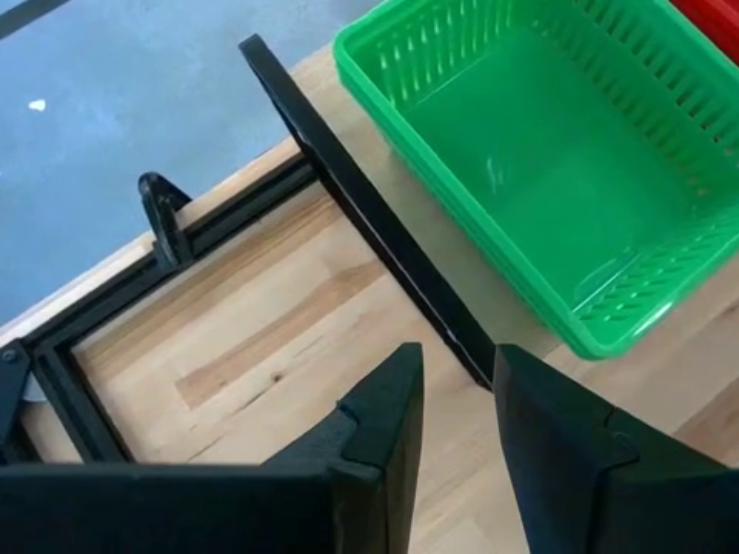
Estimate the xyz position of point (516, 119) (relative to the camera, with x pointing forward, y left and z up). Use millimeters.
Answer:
(242, -73, 79)

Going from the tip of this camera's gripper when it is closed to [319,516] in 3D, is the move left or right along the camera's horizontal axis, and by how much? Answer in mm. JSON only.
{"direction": "left", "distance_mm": 25}

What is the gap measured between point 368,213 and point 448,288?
0.049 meters

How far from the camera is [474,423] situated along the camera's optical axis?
363 millimetres

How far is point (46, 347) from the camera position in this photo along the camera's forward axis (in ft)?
1.280

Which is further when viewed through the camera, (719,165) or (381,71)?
(381,71)

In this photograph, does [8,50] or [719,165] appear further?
[8,50]

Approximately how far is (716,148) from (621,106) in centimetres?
4.6

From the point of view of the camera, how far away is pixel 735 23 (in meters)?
0.173

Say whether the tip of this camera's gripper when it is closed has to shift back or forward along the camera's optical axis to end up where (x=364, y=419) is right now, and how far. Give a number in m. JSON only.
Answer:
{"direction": "back", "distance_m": 0.037}

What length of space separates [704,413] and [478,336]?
268 millimetres

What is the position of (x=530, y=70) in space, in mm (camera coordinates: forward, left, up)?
(245, -81, 105)

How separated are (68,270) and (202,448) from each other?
46.55 inches

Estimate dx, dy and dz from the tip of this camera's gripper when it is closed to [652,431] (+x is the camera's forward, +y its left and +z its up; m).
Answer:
(-0.044, -0.017, -0.001)

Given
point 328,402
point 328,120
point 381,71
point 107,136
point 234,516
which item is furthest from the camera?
point 107,136

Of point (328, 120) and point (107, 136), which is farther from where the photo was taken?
point (107, 136)

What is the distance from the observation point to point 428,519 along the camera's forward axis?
1.159 ft

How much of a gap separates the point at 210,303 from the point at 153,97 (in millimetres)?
1255

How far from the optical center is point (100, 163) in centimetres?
141.7

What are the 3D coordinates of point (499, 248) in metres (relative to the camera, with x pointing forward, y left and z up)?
(0.169, -0.045, 0.010)

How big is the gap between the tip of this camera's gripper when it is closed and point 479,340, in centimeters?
9.0

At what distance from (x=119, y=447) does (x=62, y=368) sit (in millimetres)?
71

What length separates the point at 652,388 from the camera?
13.92 inches

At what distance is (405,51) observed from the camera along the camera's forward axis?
0.222 m

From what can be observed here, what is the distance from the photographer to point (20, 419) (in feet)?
1.283

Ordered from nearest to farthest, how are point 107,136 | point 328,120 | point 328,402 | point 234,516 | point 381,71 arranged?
point 234,516, point 381,71, point 328,120, point 328,402, point 107,136

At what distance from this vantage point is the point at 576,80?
0.230m
